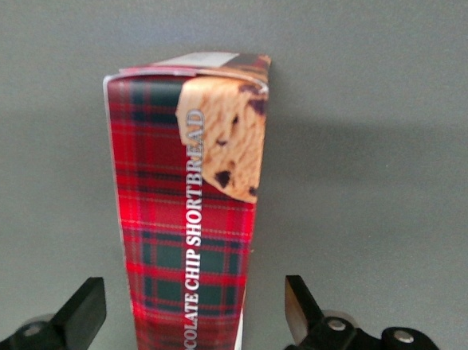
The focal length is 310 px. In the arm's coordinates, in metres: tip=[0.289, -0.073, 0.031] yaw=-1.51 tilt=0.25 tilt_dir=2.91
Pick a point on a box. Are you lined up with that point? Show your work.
Box: at (186, 190)
Going straight down, the gripper lands at: (198, 243)
Offset right in the image ≈ 0.010 m (measured parallel to the ground, though from here the point appears left of the landing spot)
Offset up in the image ≈ 0.079 m
Image right, in the arm's axes = (cos(yaw), sin(yaw)) = (cos(-1.51), sin(-1.51)) = (0.061, -0.998)
Image up, in the arm's axes = (-sin(yaw), cos(yaw)) = (0.998, 0.061)
Move = offset right × image right + offset up × image up = 0.010 × (0.061, -0.998) + 0.079 × (0.998, 0.061) = (0.079, -0.005) m
Goal = tip + move = (0.289, -0.073) + (0.079, -0.005) = (0.368, -0.078) m
Distance to move = √(0.079² + (-0.005)²) = 0.079 m
Lined up (within 0.02 m)? 0.079 ≥ 0.02, so no
